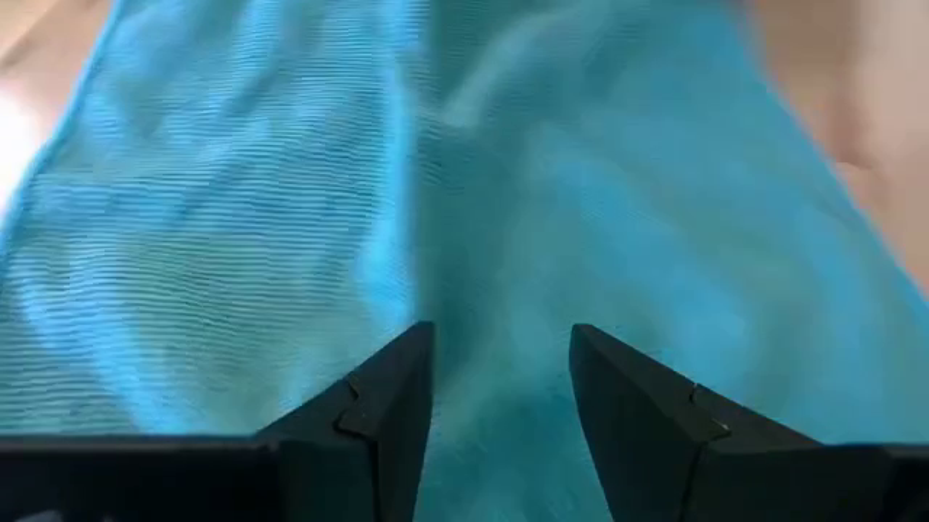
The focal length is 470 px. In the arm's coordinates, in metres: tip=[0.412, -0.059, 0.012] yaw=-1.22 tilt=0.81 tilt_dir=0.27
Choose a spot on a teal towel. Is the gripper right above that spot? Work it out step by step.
Teal towel: at (334, 168)
Where the gripper would land: (494, 378)
Offset right in the image: about -0.054 m
Offset up in the image: about 0.069 m
Image right, in the arm's axes = (cos(yaw), sin(yaw)) = (cos(-1.22), sin(-1.22)) = (0.344, -0.939)
Image up, in the arm's axes = (-sin(yaw), cos(yaw)) = (0.939, 0.344)
Move = offset right * image right + offset up * image up = -0.054 * (0.344, -0.939) + 0.069 * (0.939, 0.344) = (0.046, 0.074) m
Target = tip + move = (0.412, -0.059) + (0.046, 0.074) = (0.458, 0.015) m
Length of the move = sqrt(0.046^2 + 0.074^2) = 0.087 m
Lined up (within 0.02 m)? 0.087 >= 0.02, so no
